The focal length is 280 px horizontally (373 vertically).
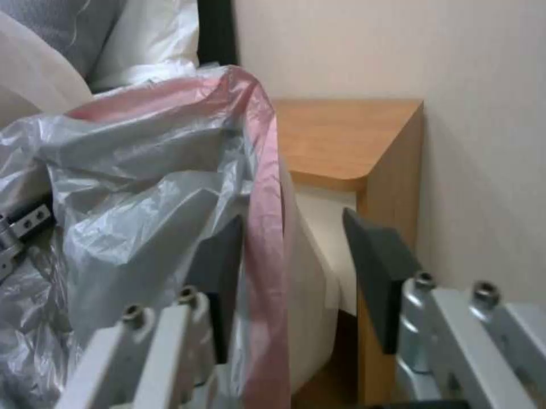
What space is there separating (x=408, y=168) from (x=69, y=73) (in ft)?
1.780

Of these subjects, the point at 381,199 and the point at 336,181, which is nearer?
the point at 336,181

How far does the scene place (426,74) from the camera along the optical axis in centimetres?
52.4

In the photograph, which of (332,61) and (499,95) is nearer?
(499,95)

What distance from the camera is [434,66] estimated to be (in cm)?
51.3

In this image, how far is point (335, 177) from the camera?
0.313 metres

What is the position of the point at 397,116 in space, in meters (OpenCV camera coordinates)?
(0.216, -0.115, 0.472)

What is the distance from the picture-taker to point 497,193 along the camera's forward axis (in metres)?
0.515

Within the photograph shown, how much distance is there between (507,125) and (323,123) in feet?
1.053

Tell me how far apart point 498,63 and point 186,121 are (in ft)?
1.781

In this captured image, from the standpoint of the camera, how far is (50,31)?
50.8cm

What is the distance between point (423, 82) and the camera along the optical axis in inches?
20.92

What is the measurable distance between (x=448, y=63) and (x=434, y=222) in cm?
24.8

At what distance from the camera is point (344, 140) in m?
0.411

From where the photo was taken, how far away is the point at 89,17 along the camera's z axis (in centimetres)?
56.3

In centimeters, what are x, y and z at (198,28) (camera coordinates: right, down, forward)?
(-17.6, -31.6, 65.3)

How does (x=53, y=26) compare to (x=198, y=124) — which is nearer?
(x=198, y=124)

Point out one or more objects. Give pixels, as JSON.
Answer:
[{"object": "trash can", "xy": [310, 296]}]
